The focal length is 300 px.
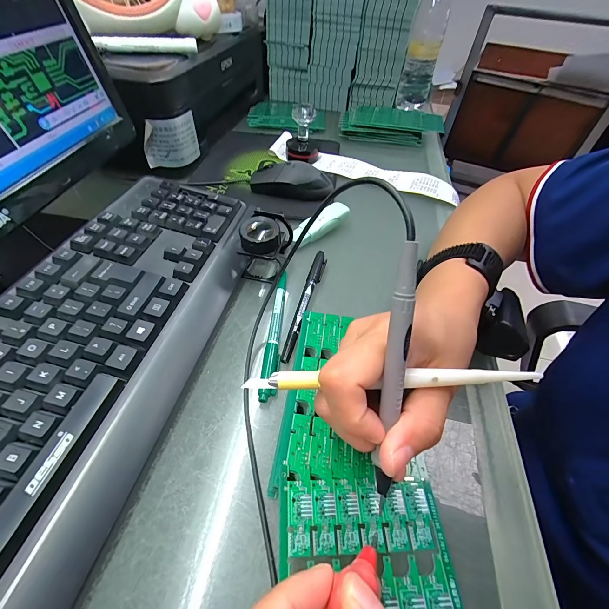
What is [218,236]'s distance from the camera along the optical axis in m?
0.319

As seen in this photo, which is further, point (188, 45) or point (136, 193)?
point (188, 45)

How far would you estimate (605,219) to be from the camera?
0.233m

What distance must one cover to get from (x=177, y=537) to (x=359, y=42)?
744mm

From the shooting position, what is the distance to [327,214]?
1.199ft

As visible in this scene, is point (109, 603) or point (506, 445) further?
point (506, 445)

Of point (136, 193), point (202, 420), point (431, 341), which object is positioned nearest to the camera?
point (431, 341)

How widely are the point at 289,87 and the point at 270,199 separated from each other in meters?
0.401

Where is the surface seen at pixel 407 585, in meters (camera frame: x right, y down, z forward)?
(0.050, 0.138, 0.148)

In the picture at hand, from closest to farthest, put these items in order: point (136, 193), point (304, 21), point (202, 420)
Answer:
point (202, 420) → point (136, 193) → point (304, 21)

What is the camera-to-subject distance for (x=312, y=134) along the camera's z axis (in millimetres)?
561

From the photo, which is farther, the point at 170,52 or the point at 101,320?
the point at 170,52

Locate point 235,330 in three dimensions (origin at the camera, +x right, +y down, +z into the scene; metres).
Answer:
(-0.063, 0.024, 0.275)

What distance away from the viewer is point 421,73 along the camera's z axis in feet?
1.971

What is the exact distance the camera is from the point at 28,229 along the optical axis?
0.329 m

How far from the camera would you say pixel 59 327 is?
0.736ft

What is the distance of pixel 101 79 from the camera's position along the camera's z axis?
0.325 meters

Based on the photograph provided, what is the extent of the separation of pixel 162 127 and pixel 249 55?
12.44 inches

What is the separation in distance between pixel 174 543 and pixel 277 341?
145mm

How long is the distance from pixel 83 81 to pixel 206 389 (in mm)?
336

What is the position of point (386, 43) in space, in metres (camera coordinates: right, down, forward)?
(0.147, -0.468, 0.543)

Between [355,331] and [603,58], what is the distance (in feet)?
5.488

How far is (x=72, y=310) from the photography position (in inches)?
9.23
